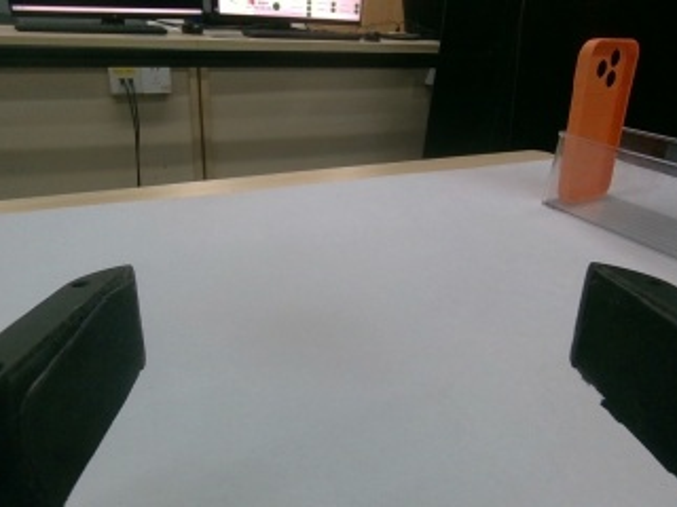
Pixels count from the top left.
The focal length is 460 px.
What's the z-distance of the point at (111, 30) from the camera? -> Roughly 1.403 m from the viewpoint.
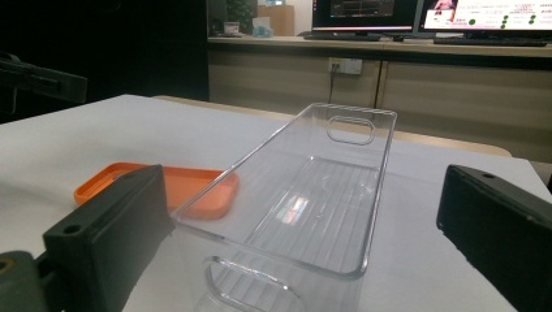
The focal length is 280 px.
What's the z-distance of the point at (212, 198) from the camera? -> Roughly 0.174 m from the viewpoint.
